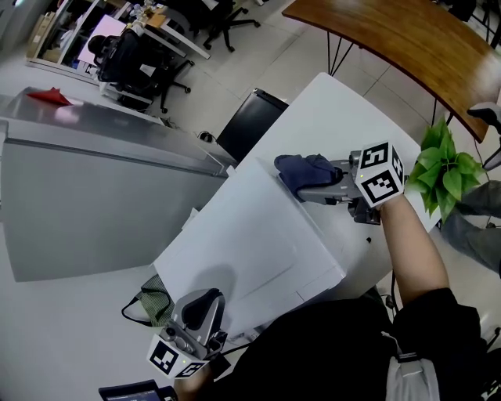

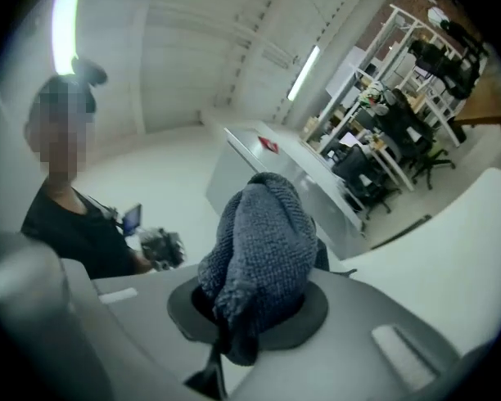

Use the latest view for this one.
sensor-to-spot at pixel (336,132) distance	1.917 m
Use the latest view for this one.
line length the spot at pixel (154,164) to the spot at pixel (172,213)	0.614 m
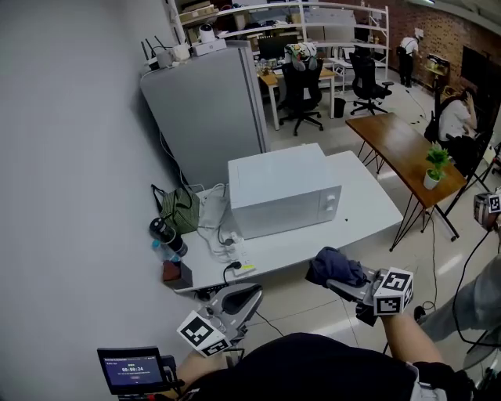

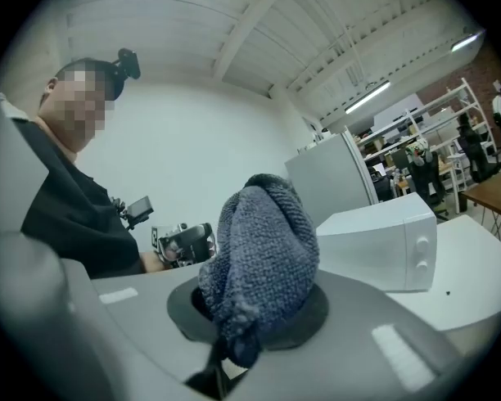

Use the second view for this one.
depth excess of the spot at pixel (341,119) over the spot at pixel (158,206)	0.949 m
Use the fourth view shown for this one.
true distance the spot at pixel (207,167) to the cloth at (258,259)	0.798 m
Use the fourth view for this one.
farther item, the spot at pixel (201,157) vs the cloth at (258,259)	the spot at pixel (201,157)
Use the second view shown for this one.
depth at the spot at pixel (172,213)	0.859 m
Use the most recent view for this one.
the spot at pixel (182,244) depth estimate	0.227 m
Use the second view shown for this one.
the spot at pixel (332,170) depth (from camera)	1.420 m
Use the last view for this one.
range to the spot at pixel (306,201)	0.891 m
